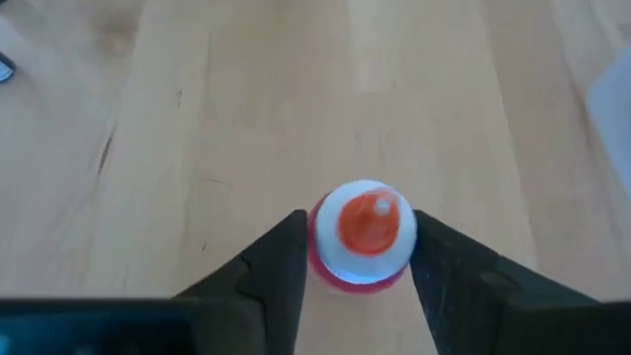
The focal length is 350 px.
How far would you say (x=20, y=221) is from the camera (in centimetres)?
18.2

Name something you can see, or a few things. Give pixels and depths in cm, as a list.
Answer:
- table (196, 107): 20.3 cm
- upright red bottle (363, 235): 9.2 cm

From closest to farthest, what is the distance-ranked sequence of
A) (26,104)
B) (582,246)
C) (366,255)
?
1. (366,255)
2. (582,246)
3. (26,104)

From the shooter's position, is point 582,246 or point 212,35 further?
point 212,35

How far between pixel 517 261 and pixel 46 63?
0.961ft

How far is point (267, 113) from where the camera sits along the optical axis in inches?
7.97

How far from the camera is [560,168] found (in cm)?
19.3

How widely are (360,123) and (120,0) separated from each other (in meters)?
0.179

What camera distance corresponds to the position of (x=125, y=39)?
21.8cm

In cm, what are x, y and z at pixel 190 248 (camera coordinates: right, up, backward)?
(-6.3, -3.6, -17.8)

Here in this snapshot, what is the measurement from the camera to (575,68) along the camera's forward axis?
21.4 centimetres

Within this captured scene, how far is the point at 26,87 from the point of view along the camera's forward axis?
207 millimetres

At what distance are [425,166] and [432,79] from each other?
58 mm

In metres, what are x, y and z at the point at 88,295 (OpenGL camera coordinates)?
(-0.110, -0.057, -0.171)

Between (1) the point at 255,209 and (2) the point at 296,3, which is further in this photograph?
(2) the point at 296,3

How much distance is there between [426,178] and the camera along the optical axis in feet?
0.625

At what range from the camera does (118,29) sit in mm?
220

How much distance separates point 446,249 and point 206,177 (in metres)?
0.144
